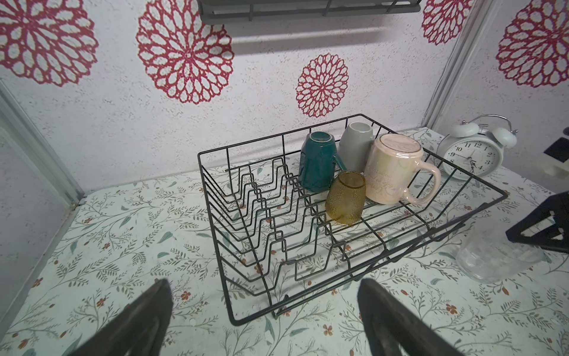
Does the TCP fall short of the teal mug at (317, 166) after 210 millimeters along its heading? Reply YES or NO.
YES
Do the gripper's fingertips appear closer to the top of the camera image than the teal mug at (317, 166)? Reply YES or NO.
NO
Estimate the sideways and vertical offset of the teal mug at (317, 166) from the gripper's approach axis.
right: 9.8 centimeters; down: 8.5 centimeters
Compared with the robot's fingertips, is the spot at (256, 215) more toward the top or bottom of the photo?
top
